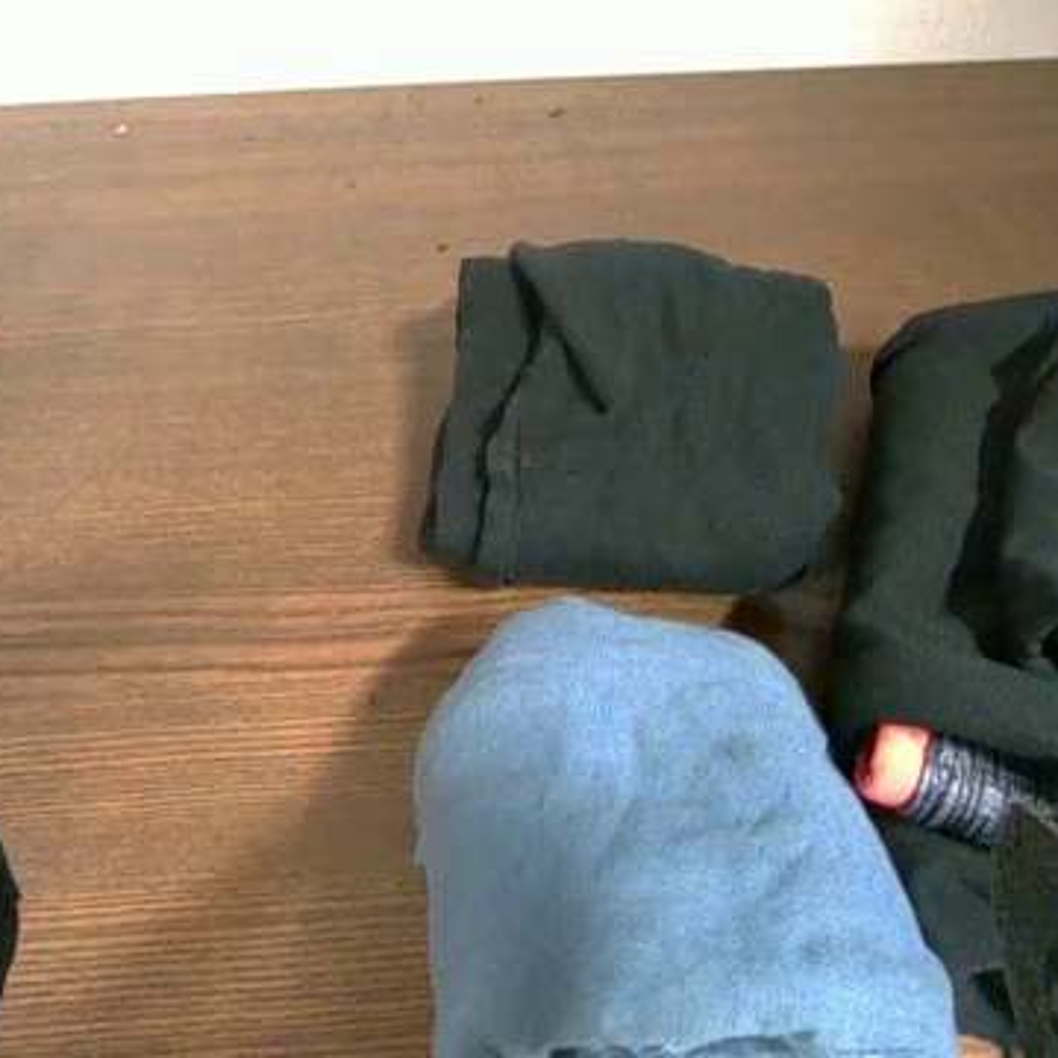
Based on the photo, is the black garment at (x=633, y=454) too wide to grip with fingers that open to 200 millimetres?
No
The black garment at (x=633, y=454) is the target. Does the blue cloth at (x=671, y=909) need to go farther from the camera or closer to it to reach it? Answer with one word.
farther
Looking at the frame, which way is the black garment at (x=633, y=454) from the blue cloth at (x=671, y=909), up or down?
up
